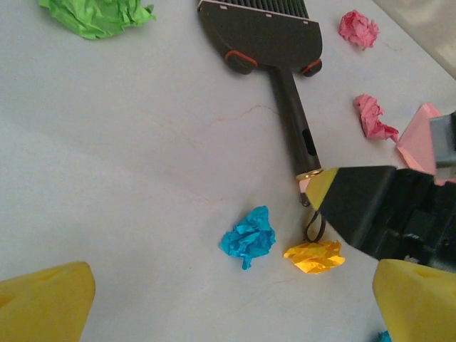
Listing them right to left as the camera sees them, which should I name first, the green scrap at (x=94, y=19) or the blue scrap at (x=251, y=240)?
the blue scrap

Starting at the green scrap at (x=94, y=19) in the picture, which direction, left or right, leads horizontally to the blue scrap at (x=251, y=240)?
right

